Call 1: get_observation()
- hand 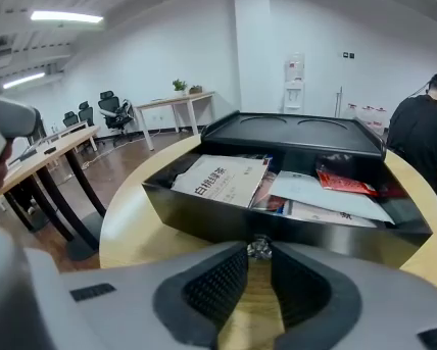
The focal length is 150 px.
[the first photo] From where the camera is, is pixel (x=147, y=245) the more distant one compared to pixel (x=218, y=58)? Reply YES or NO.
NO
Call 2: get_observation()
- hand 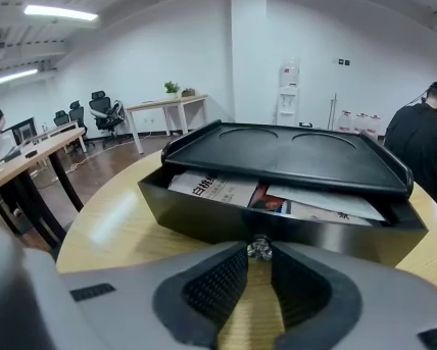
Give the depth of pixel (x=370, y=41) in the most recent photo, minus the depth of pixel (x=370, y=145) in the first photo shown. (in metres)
1.06
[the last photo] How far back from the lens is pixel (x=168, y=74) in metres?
2.60
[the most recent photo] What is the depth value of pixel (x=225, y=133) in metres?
0.20
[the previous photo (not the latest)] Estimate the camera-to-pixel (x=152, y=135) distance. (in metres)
3.36
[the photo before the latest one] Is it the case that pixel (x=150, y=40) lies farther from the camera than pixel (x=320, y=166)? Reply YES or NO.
YES
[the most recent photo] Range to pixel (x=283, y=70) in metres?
1.89
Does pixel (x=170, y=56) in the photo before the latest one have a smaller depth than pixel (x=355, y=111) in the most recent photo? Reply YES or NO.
NO
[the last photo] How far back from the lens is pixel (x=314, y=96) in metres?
2.02
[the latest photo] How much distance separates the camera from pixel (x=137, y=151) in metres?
2.61
